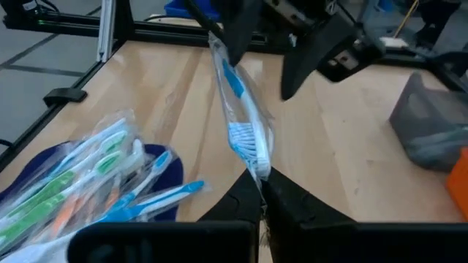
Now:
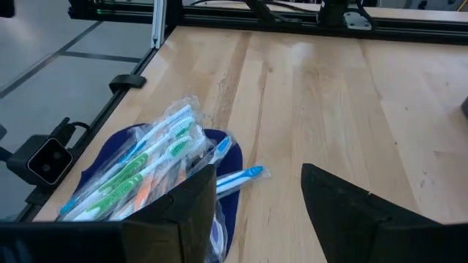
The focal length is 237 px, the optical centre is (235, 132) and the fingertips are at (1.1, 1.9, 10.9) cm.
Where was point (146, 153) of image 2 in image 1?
[72, 171]
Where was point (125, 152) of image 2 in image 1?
[46, 170]
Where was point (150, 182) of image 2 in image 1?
[74, 203]
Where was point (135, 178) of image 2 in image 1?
[55, 199]
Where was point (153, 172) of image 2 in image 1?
[78, 191]
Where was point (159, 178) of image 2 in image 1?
[86, 197]
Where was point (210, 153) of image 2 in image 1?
[146, 169]
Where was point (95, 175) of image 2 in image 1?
[8, 198]
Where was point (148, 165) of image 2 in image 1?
[72, 184]
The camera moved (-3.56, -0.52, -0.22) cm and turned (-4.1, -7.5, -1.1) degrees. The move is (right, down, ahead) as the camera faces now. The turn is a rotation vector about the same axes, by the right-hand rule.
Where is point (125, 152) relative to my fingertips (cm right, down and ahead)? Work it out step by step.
Match in image 1: (46, 170)
Lens distortion: small
Corrected for the turn = (46, 170) rotated by (4.1, 7.5, 1.1) degrees = (93, 147)
Disparity in x = 93 − 125 = -32 px
Pixels from centre = 93 − 235 = -142 px
Depth = (focal length × move right − pixels from centre × move ahead) / disparity = (237 × (-3.56) − (-142) × (-0.22)) / (-32) = (-843.72 − 31.24) / (-32) = -874.96 / (-32) = 27.3 cm
Right of the camera = (x − centre x) × depth / focal length = (125 − 235) × 27.3 / 237 = -12.7 cm
Down from the camera = (y − centre y) × depth / focal length = (152 − 132) × 27.3 / 237 = 2.3 cm
From the fingertips = (right, down, depth) − fingertips = (-12.7, 2.3, 27.3) − (1.1, 1.9, 10.9) = (-13.8, 0.4, 16.4) cm
Between the fingers? no
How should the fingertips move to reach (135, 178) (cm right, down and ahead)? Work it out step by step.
Match in image 1: (55, 199)
Lens distortion: small
Corrected for the turn = (55, 199) rotated by (4.1, 7.5, 1.1) degrees = (101, 173)
Disparity in x = 101 − 135 = -34 px
Pixels from centre = 101 − 235 = -134 px
Depth = (focal length × move right − pixels from centre × move ahead) / disparity = (237 × (-3.56) − (-134) × (-0.22)) / (-34) = (-843.72 − 29.48) / (-34) = -873.2 / (-34) = 25.7 cm
Right of the camera = (x − centre x) × depth / focal length = (135 − 235) × 25.7 / 237 = -10.8 cm
Down from the camera = (y − centre y) × depth / focal length = (178 − 132) × 25.7 / 237 = 5.0 cm
From the fingertips = (right, down, depth) − fingertips = (-10.8, 5.0, 25.7) − (1.1, 1.9, 10.9) = (-11.9, 3.1, 14.8) cm
Between the fingers? no
